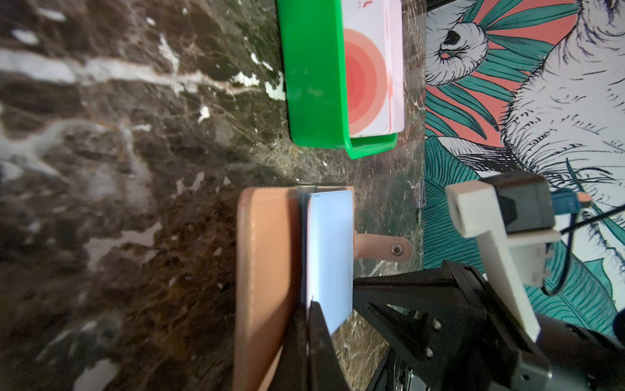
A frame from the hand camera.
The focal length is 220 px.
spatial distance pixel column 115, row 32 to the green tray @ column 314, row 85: 7.4 cm
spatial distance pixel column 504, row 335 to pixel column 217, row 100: 18.2 cm
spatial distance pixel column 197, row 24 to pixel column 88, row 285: 8.8 cm
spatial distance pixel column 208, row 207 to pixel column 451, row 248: 65.6 cm
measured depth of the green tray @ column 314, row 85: 10.7 cm
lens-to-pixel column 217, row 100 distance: 9.0 cm
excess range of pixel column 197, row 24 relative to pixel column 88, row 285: 2.3 cm
